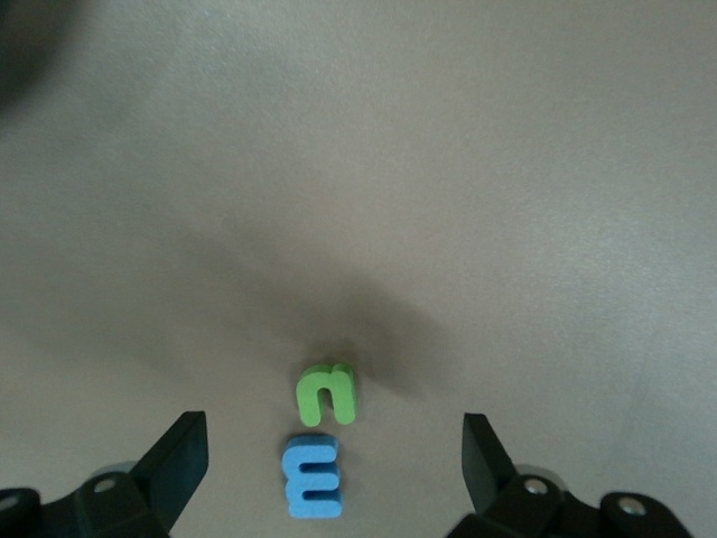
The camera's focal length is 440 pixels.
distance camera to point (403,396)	18.3cm.
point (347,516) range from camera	19.8cm.
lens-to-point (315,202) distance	16.8cm.
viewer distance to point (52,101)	16.6cm.
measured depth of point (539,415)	18.1cm.
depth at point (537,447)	18.4cm.
